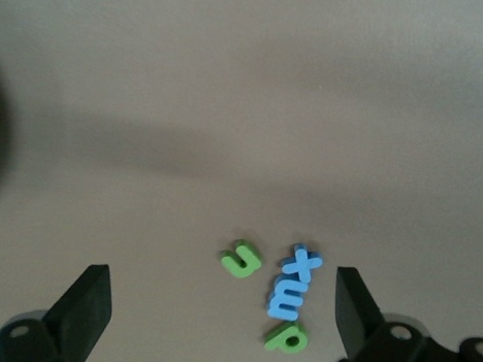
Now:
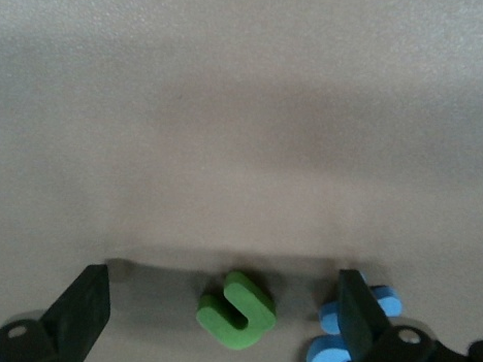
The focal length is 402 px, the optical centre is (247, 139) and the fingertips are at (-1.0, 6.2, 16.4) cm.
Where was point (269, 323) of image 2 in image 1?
[258, 265]
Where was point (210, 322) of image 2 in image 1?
[227, 264]
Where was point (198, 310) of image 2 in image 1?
[221, 258]
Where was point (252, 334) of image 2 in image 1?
[248, 270]
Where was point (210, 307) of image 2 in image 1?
[228, 257]
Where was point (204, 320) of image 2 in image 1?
[224, 263]
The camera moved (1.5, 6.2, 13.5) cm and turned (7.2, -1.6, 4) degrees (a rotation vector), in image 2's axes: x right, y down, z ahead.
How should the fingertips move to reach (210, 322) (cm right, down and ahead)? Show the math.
Match in image 1: (227, 264)
Lens distortion: small
Corrected for the turn = (227, 264) rotated by (-7.2, 1.6, -4) degrees = (249, 323)
Shift in x = 249 - 210 = 39 px
Pixels from centre = 249 - 247 = 2 px
Depth = (focal length × move right - pixels from centre × move ahead) / shift = (402 × 1.5 - 2 × 13.5) / 39 = (603 - 27) / 39 = 576 / 39 = 14.8 cm
Right of the camera = (x - centre x) × depth / focal length = (210 - 247) × 14.8 / 402 = -1.4 cm
Down from the camera = (y - centre y) × depth / focal length = (322 - 139) × 14.8 / 402 = 6.7 cm
Offset = (right, down, depth) - fingertips = (-1.4, 6.7, 14.8) - (-1.0, 6.2, 16.4) = (-0.4, 0.5, -1.6) cm
If I closed now, would that point be between the fingertips? yes
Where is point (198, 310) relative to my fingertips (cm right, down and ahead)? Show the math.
Match in image 1: (221, 258)
Lens distortion: small
Corrected for the turn = (221, 258) rotated by (-7.2, 1.6, -4) degrees = (242, 316)
Shift in x = 242 - 198 = 44 px
Pixels from centre = 242 - 247 = -5 px
Depth = (focal length × move right - pixels from centre × move ahead) / shift = (402 × 1.5 - (-5) × 13.5) / 44 = (603 - (-67.5)) / 44 = 670.5 / 44 = 15.2 cm
Right of the camera = (x - centre x) × depth / focal length = (198 - 247) × 15.2 / 402 = -1.9 cm
Down from the camera = (y - centre y) × depth / focal length = (310 - 139) × 15.2 / 402 = 6.5 cm
Offset = (right, down, depth) - fingertips = (-1.9, 6.5, 15.2) - (-1.0, 6.2, 16.4) = (-0.9, 0.3, -1.2) cm
If I closed now, would that point be between the fingertips? yes
